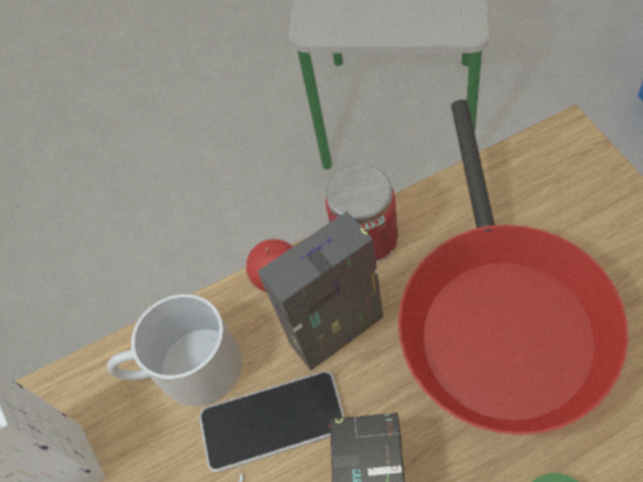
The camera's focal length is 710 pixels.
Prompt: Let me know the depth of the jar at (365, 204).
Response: 0.755 metres

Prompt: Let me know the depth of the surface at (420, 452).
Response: 0.717 metres

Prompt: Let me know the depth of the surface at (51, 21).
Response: 2.385 metres

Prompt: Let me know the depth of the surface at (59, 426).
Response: 0.709 metres

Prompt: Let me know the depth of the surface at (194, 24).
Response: 2.303 metres

